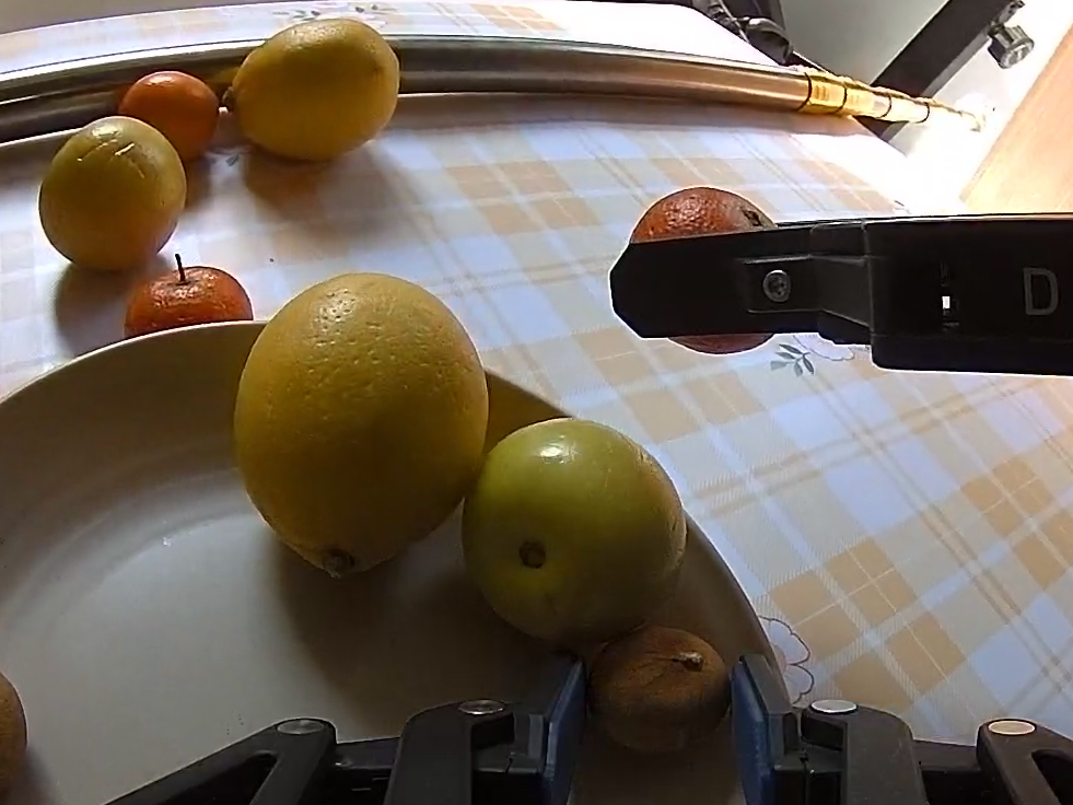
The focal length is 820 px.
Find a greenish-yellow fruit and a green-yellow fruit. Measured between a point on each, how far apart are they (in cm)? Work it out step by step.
Greenish-yellow fruit: at (573, 524), depth ~ 15.0 cm
Green-yellow fruit: at (361, 392), depth ~ 14.2 cm
Difference in the image plane ~ 4.5 cm
Depth difference = 15.0 - 14.2 = 0.8 cm
Total distance = sqrt(difference in the image plane**2 + depth difference**2) = sqrt(4.5**2 + 0.8**2) = 4.6 cm
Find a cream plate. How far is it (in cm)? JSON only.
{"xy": [81, 539], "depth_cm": 14.9}
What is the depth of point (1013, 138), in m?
0.501
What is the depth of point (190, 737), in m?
0.137
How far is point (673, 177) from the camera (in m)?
0.360
